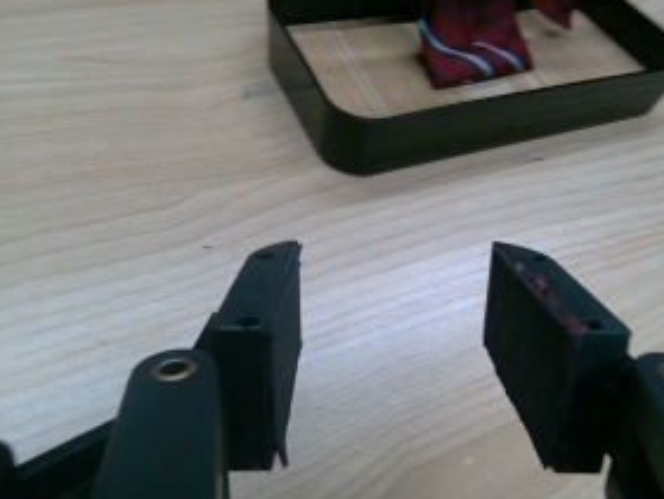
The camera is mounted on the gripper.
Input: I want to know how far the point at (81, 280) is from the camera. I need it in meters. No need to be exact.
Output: 0.17 meters
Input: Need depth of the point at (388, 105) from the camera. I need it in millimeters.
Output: 228 millimeters
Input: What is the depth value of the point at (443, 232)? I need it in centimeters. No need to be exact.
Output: 20 centimeters
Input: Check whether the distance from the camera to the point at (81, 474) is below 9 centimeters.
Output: yep
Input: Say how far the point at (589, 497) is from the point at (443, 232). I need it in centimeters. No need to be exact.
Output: 10 centimeters
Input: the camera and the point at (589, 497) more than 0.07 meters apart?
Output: yep
